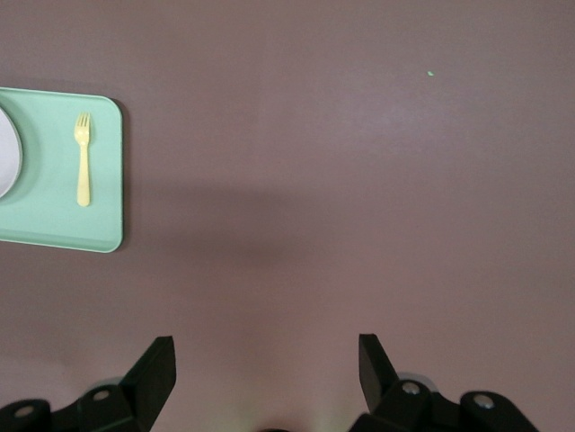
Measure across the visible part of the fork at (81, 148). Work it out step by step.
Actual size ≈ 15.8 cm
Opposite edges: (81, 112), (82, 206)
Size in pixels = √((82 - 81)² + (206 - 112)²) = 94 px
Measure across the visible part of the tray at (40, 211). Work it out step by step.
Actual size ≈ 26.8 cm
Opposite edges: (61, 93), (61, 247)
Size in pixels = 247 - 93 = 154 px
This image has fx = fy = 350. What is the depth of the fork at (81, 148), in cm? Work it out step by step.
Distance = focal length · actual size / size in pixels = 350 · 15.8 / 94 = 58.8 cm
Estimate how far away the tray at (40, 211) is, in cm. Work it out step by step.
Distance = focal length · actual size / size in pixels = 350 · 26.8 / 154 = 60.9 cm
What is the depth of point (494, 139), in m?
0.523
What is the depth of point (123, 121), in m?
0.573
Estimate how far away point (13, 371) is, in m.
0.697
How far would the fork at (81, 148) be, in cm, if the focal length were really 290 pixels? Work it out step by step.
Distance = focal length · actual size / size in pixels = 290 · 15.8 / 94 = 48.7 cm
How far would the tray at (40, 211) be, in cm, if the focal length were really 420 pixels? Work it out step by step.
Distance = focal length · actual size / size in pixels = 420 · 26.8 / 154 = 73.1 cm
